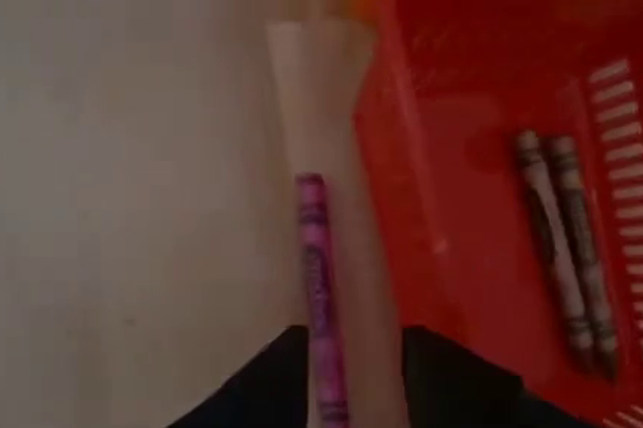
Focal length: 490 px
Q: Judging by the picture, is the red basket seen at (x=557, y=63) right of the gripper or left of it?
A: right
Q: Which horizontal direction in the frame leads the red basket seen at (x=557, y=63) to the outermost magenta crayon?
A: left
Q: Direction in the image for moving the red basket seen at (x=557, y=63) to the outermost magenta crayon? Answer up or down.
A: down
